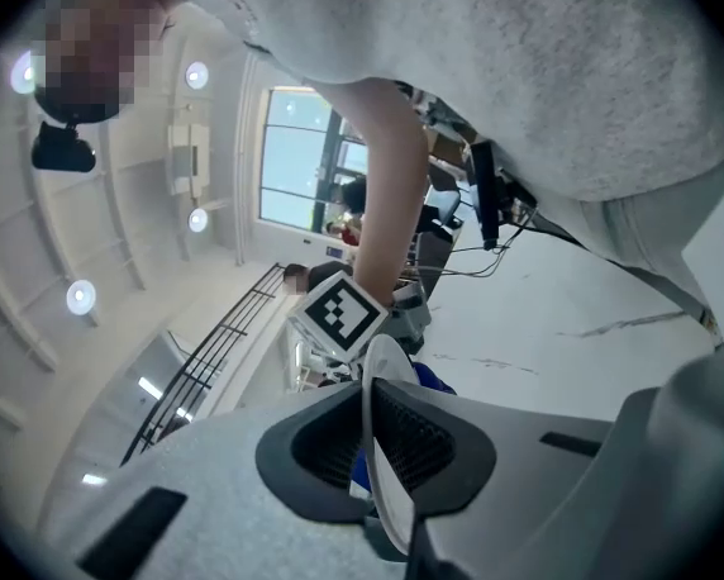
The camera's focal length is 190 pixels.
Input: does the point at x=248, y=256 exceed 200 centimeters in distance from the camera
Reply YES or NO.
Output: YES
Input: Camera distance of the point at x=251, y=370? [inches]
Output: 115.0 inches
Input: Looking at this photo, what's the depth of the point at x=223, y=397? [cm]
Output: 240.8 centimeters
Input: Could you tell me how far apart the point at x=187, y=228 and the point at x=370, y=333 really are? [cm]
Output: 614.1 centimeters
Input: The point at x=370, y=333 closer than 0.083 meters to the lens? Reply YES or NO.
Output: NO
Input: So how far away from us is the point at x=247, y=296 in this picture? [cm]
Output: 431.1 centimeters
